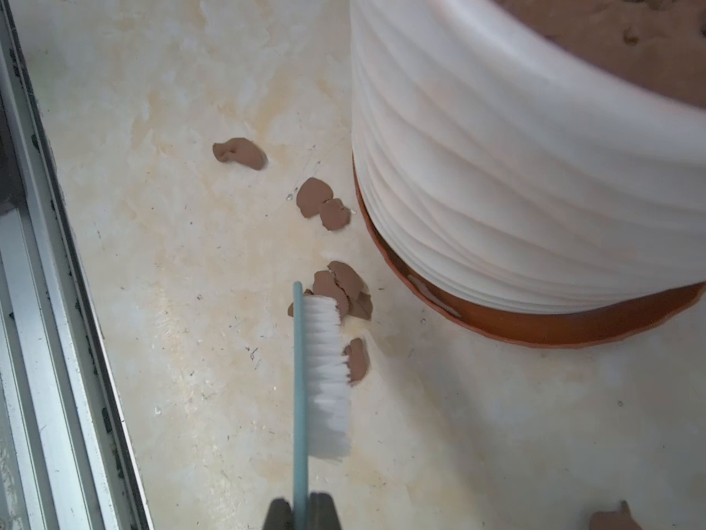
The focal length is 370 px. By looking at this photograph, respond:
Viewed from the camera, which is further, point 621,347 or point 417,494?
point 621,347

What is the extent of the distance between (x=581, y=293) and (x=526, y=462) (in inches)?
4.77

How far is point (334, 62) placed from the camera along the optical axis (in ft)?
0.923

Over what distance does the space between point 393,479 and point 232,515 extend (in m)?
0.097

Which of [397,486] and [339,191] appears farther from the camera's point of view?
[339,191]

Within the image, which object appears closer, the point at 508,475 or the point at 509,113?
the point at 509,113

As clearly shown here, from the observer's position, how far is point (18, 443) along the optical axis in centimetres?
21.1

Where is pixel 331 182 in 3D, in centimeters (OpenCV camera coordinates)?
(-1.7, -5.1, 25.9)

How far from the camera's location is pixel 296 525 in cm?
7.8

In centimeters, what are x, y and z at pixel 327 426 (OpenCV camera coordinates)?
(-0.8, 4.2, 10.3)

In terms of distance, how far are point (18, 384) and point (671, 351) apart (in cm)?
40.5

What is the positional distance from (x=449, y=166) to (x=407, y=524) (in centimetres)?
18.8

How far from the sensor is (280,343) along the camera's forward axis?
232 mm

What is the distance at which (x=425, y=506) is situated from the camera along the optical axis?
21.2 cm

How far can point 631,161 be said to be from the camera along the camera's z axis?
81 mm

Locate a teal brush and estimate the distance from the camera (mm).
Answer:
(327,374), 110 mm

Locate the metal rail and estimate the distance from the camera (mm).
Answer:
[25,283], 239 mm

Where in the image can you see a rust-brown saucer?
(545, 323)

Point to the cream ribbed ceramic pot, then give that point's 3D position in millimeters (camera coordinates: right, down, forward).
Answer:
[516, 167], at (36, -20, 94)

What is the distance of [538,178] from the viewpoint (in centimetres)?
9.3

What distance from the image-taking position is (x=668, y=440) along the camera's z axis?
224 millimetres
